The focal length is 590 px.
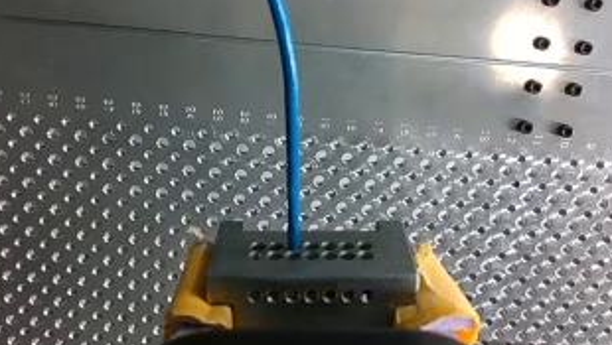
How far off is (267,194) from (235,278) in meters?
0.342

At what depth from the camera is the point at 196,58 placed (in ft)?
1.404

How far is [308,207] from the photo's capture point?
46.2cm

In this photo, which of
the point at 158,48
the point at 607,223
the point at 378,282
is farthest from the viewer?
the point at 607,223

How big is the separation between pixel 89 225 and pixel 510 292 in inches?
13.42

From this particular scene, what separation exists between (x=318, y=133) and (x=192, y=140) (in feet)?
0.313

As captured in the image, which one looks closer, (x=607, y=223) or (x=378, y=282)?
(x=378, y=282)

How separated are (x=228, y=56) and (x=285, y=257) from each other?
1.071ft

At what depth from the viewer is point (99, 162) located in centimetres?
45.0

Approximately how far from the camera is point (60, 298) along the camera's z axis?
48.5 cm

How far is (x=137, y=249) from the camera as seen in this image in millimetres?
470

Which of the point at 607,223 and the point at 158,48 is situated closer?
the point at 158,48

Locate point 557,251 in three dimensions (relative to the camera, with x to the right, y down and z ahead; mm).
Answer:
(200, 63, 474)

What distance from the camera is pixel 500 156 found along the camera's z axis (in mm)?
451

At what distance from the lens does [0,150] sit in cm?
44.6

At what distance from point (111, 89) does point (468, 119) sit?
26.3 cm

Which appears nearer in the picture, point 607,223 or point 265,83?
point 265,83

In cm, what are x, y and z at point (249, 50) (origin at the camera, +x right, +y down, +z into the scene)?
(-4.0, -8.8, 42.7)

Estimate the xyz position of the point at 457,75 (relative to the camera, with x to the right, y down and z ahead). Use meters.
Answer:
(0.109, -0.070, 0.433)

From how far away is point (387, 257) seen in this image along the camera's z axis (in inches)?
4.79

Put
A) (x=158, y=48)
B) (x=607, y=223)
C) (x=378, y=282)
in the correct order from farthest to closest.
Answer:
1. (x=607, y=223)
2. (x=158, y=48)
3. (x=378, y=282)

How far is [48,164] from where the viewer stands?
45.0 cm

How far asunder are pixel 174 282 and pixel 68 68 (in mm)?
184
